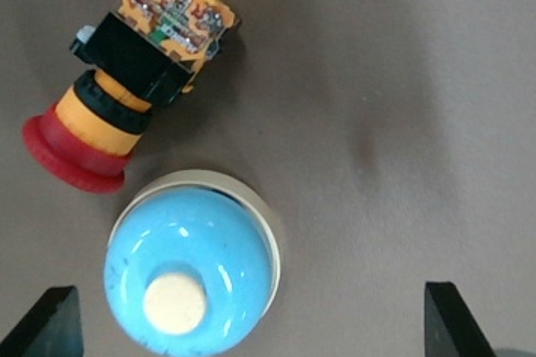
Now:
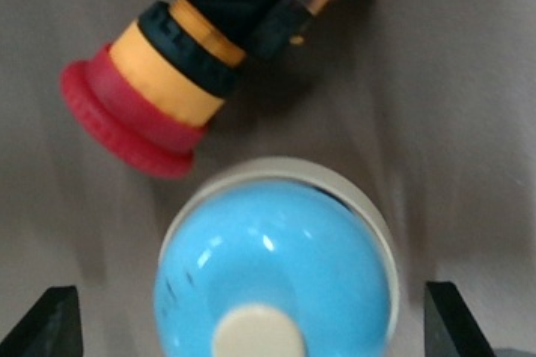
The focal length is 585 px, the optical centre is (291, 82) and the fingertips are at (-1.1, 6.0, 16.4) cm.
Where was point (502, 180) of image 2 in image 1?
[351, 169]
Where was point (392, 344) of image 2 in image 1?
[279, 293]
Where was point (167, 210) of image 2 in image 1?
[111, 216]
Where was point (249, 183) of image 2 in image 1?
[165, 191]
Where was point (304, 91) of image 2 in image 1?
[202, 121]
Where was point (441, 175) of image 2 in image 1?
[307, 170]
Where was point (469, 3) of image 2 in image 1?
[311, 49]
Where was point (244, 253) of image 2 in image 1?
[165, 240]
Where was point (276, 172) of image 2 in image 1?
[184, 181]
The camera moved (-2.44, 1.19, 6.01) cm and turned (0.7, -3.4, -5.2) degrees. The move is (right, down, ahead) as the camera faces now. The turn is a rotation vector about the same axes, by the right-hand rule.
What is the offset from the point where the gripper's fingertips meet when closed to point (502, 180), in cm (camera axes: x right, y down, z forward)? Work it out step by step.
Same point in image 1: (351, 169)
Lens distortion: small
With the camera's turn undone = (351, 169) rotated by (-0.7, 3.4, 5.2) degrees = (378, 184)
Parallax in x = 378 − 502 = -124 px
Pixels from centre = 378 − 291 = 87 px
Depth = (focal length × move right − pixels from centre × move ahead) / parallax = (585 × (-2.44) − 87 × 6.01) / (-124) = (-1427.4 − 522.87) / (-124) = -1950.27 / (-124) = 15.7 cm
Right of the camera = (x − centre x) × depth / focal length = (502 − 291) × 15.7 / 585 = 5.7 cm
Down from the camera = (y − centre y) × depth / focal length = (180 − 82) × 15.7 / 585 = 2.6 cm
Offset = (right, down, depth) − fingertips = (5.7, 2.6, 15.7) − (-1.1, 6.0, 16.4) = (6.8, -3.4, -0.7) cm
Between the fingers? no
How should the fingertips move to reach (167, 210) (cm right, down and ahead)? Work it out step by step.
Same point in image 1: (111, 216)
Lens distortion: small
With the camera's turn undone = (111, 216) rotated by (-0.7, 3.4, 5.2) degrees = (136, 206)
Parallax in x = 136 − 167 = -31 px
Pixels from centre = 136 − 291 = -155 px
Depth = (focal length × move right − pixels from centre × move ahead) / parallax = (585 × (-2.44) − (-155) × 6.01) / (-31) = (-1427.4 − (-931.55)) / (-31) = -495.85 / (-31) = 16.0 cm
Right of the camera = (x − centre x) × depth / focal length = (167 − 291) × 16.0 / 585 = -3.4 cm
Down from the camera = (y − centre y) × depth / focal length = (210 − 82) × 16.0 / 585 = 3.5 cm
Offset = (right, down, depth) − fingertips = (-3.4, 3.5, 16.0) − (-1.1, 6.0, 16.4) = (-2.3, -2.5, -0.4) cm
Between the fingers? no
